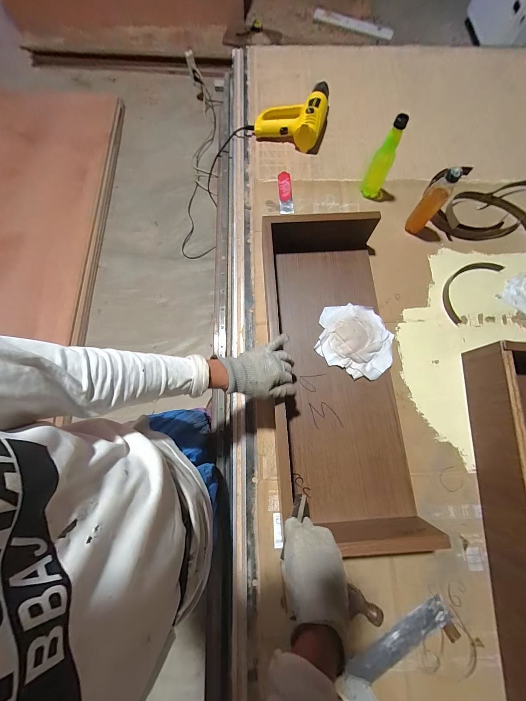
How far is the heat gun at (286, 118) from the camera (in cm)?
81.1
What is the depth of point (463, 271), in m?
0.683
